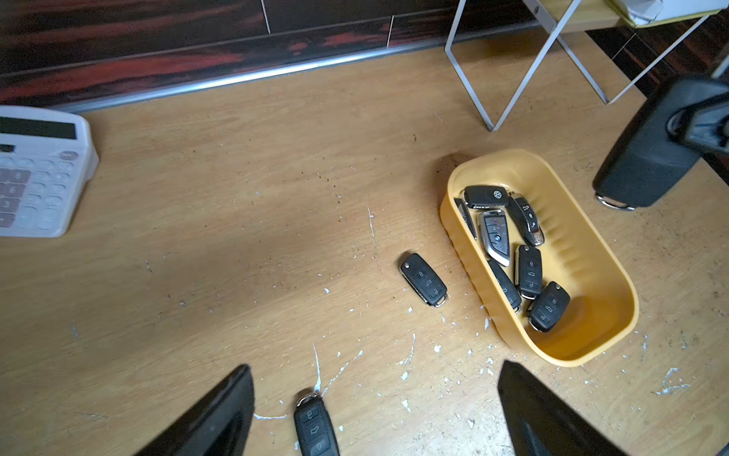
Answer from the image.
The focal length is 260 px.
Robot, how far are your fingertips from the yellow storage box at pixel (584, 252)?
Approximately 367 mm.

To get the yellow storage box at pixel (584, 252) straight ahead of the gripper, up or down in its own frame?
Down.

